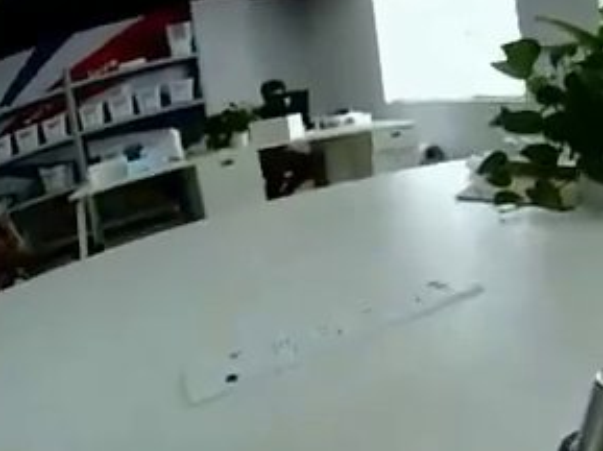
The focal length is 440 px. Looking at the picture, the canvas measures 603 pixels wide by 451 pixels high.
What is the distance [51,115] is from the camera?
4.455m

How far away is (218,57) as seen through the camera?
514.5 centimetres

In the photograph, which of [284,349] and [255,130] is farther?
[255,130]

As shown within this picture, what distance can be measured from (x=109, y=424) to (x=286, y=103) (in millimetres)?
3949

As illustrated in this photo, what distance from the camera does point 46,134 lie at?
441.0 cm

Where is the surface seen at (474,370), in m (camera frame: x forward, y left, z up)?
(0.273, -0.119, -0.096)

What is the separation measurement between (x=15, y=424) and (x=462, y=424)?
14.09 inches

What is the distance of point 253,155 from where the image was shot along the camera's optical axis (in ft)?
10.904

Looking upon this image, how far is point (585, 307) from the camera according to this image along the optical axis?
324 millimetres

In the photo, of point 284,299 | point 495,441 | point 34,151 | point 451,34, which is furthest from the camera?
point 34,151

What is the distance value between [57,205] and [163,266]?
183.84 inches

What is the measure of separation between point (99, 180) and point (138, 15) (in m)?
2.779

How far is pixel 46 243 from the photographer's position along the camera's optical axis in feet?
14.607

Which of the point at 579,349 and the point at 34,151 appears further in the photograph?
the point at 34,151

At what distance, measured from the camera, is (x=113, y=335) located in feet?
1.425

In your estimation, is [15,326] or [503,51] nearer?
[15,326]

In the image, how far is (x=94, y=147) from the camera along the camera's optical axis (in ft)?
15.451

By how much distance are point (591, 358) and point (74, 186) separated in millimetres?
5161

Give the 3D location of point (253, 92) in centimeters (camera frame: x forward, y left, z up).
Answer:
(535.7, 60.8, 168.5)

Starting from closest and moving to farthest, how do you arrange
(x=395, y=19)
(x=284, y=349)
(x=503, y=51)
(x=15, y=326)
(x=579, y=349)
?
(x=579, y=349), (x=284, y=349), (x=15, y=326), (x=503, y=51), (x=395, y=19)

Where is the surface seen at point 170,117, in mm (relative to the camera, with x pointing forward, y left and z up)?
(5002, 1555, 1327)

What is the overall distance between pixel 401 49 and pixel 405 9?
41.9 centimetres

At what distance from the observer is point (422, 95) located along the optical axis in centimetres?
389.7
